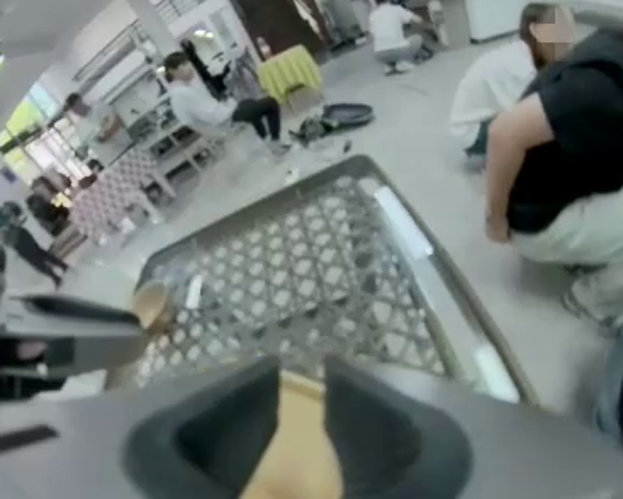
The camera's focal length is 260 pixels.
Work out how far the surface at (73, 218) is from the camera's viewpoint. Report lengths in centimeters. 200.7
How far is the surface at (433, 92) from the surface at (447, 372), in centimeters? 243.4
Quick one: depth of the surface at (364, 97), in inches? 92.3
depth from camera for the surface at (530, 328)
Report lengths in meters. 0.710
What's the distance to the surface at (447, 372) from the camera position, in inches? 8.9
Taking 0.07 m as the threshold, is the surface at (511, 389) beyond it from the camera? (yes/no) Yes
